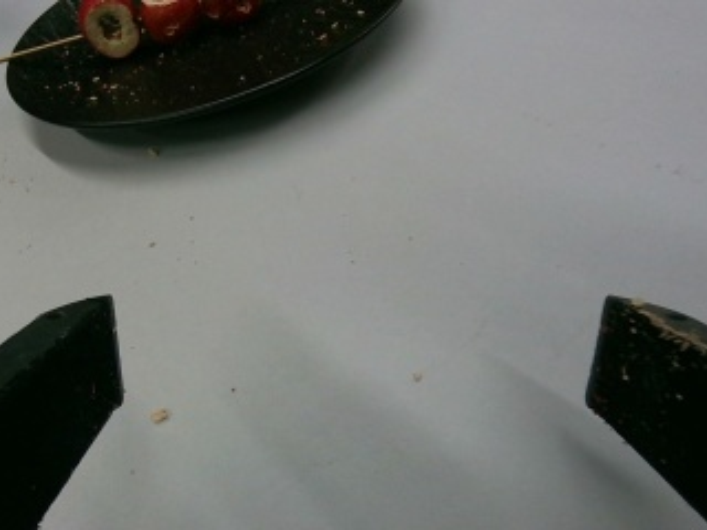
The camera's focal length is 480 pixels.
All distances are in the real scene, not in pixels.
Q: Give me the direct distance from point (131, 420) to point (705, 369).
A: about 12.3cm
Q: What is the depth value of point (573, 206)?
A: about 14.9cm
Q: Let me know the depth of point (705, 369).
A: about 6.9cm
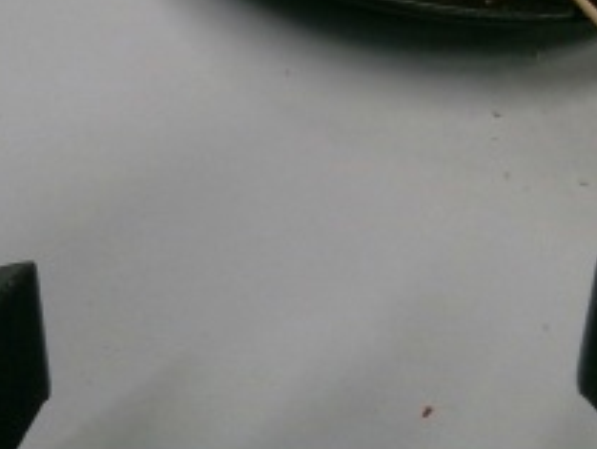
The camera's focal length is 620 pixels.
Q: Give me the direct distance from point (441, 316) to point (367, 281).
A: about 1.8cm
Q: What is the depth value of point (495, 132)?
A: about 17.9cm
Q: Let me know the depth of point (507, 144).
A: about 17.6cm
